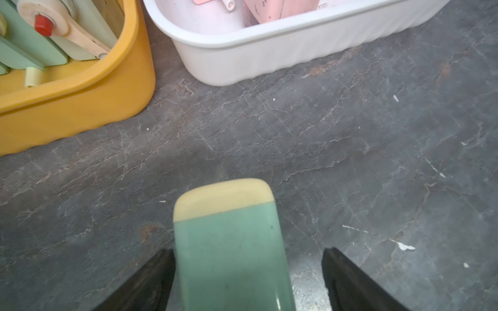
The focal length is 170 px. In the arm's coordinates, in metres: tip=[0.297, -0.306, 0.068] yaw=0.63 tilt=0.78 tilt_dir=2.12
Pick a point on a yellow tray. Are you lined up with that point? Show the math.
Yellow tray: pixel (94, 93)
Where the gripper would land if it went straight down: (247, 255)
Error right in the image: about -0.108 m
Error up in the image: about 0.098 m
Image right, in the arm's axes = (cos(yaw), sin(yaw)) = (cos(0.63), sin(0.63)) = (0.808, 0.589)
Image up, in the arm's axes = (-sin(yaw), cos(yaw)) = (-0.589, 0.808)
Move = error right * image right + error up * image up = -0.108 * (0.808, 0.589) + 0.098 * (-0.589, 0.808) = (-0.145, 0.016) m
Goal = tip + move = (0.297, -0.306) + (-0.145, 0.016) = (0.152, -0.290) m
Distance to move = sqrt((-0.145)^2 + 0.016^2) = 0.146 m
Lined up (within 0.02 m)? 0.146 >= 0.02, so no
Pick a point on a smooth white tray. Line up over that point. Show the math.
Smooth white tray: pixel (227, 53)
Where the gripper would land if it went straight down: (247, 255)
Error right in the image: about -0.015 m
Error up in the image: about 0.135 m
Image right, in the arm's axes = (cos(yaw), sin(yaw)) = (cos(0.63), sin(0.63)) = (0.808, 0.589)
Image up, in the arm's axes = (-sin(yaw), cos(yaw)) = (-0.589, 0.808)
Move = error right * image right + error up * image up = -0.015 * (0.808, 0.589) + 0.135 * (-0.589, 0.808) = (-0.092, 0.100) m
Goal = tip + move = (0.297, -0.306) + (-0.092, 0.100) = (0.205, -0.206) m
Distance to move = sqrt((-0.092)^2 + 0.100^2) = 0.136 m
Already lined up (within 0.02 m)? 0.136 >= 0.02, so no
